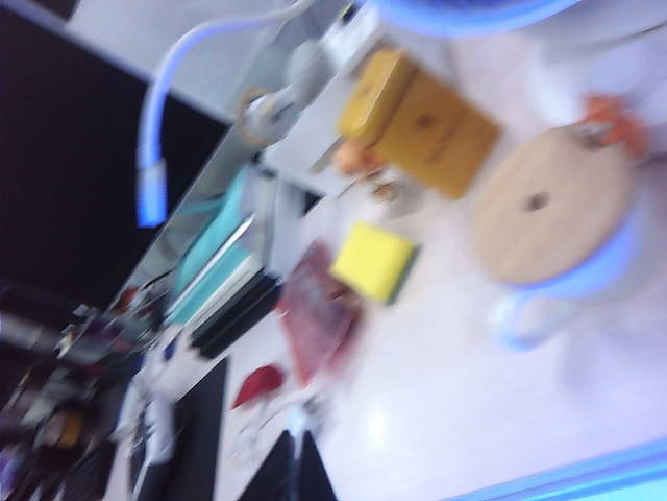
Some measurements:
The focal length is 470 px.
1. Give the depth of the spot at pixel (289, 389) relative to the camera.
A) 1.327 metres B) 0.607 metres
B
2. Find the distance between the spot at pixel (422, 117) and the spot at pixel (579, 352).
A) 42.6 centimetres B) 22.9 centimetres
B
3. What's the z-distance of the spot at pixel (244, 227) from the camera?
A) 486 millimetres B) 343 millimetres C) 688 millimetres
C
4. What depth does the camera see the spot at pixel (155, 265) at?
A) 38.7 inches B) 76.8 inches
A
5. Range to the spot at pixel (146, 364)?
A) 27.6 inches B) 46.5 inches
B
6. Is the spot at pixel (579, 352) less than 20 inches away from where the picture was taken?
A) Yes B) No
A
